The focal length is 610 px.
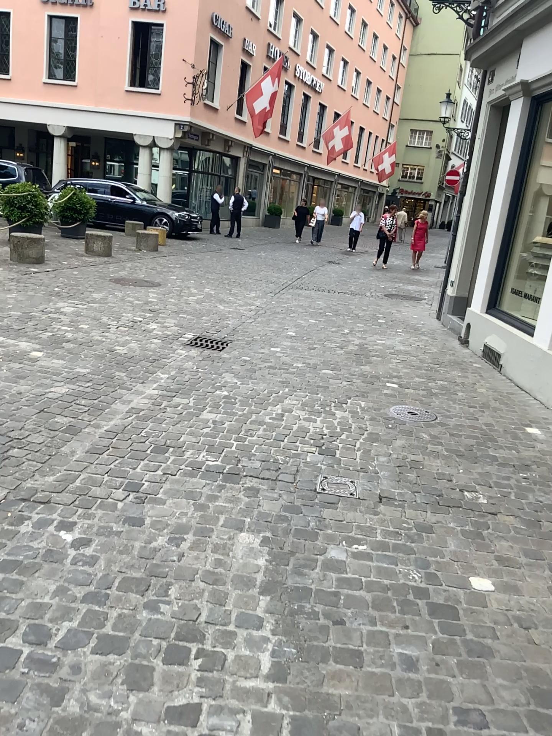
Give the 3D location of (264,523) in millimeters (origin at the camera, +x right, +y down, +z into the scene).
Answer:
(-45, 707, 2645)

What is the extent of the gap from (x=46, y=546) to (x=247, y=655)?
0.92 m

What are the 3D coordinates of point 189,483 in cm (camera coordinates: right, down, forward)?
(-41, 59, 295)

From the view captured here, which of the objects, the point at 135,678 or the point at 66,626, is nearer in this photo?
the point at 135,678

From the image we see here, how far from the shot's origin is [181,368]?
4.93 metres

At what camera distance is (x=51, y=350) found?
4895 mm

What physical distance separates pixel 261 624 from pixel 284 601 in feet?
0.51

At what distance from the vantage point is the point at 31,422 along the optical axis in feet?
11.3

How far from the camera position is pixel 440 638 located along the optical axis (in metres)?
2.01

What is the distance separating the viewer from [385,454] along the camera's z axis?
357 centimetres

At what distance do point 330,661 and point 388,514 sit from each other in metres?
1.06

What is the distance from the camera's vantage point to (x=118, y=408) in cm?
386

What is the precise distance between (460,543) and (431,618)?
0.59 meters

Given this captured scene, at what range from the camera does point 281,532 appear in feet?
8.49

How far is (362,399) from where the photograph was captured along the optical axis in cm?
459

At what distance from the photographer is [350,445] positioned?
12.0 ft

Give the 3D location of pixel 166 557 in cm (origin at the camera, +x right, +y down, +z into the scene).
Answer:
(-41, 74, 230)

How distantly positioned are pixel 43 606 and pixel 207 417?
79.0 inches

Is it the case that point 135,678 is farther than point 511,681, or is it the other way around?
point 511,681

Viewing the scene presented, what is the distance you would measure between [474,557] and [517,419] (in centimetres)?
222
